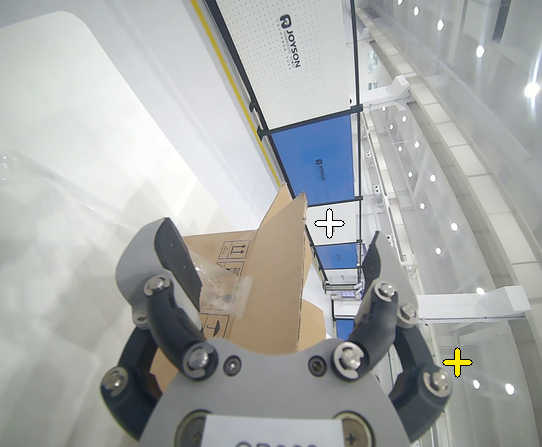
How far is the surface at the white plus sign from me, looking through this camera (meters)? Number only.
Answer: 3.82
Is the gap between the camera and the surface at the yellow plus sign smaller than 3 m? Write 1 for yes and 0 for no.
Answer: 0
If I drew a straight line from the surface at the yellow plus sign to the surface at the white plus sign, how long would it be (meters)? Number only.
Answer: 7.87
